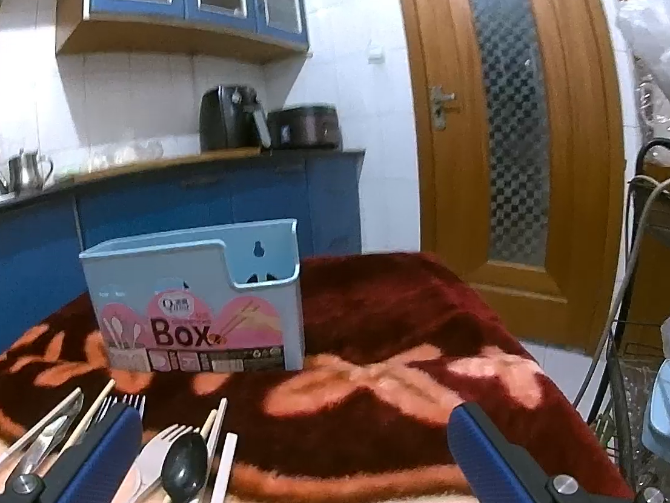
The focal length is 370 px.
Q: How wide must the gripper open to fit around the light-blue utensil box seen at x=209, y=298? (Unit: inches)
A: 5.0 inches.
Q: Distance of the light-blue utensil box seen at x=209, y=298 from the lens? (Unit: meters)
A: 0.282 meters.
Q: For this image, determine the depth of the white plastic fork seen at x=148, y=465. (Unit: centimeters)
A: 19.2 centimeters.
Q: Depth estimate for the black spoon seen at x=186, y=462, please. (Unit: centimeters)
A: 17.5 centimeters.
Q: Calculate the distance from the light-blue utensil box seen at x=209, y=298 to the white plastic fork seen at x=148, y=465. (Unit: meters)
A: 0.135 meters.
